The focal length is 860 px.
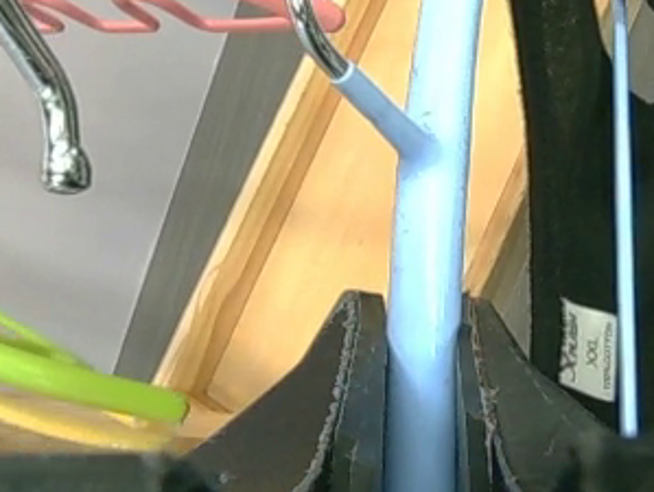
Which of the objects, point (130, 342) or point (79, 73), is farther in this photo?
point (130, 342)

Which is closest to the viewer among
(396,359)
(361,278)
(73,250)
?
(396,359)

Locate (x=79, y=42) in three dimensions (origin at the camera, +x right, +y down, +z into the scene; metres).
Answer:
(-0.200, -0.167, 0.725)

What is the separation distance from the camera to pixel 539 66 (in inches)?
7.81

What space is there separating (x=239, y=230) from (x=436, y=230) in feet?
1.97

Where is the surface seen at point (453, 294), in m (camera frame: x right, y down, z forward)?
(0.018, 0.007, 0.121)

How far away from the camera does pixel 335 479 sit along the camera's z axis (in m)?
0.07

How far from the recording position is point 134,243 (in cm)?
81.3

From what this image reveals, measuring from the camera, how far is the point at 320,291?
2.298ft

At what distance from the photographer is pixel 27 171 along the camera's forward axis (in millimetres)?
714

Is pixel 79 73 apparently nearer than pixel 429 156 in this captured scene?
No

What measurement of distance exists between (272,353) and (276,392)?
2.035 feet

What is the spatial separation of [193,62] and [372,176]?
23.4cm

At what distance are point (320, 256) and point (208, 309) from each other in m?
0.10

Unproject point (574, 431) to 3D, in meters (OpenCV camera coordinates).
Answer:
(0.024, 0.018, 0.083)

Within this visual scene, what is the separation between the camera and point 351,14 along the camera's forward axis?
71.9 centimetres

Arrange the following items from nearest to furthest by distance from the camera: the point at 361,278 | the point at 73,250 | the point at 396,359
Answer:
the point at 396,359 → the point at 361,278 → the point at 73,250

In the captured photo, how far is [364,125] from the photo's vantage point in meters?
0.71

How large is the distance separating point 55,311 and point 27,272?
0.152 feet

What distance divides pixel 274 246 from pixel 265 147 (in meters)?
0.08

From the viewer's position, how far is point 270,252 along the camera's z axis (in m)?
0.74

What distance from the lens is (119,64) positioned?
75.9cm
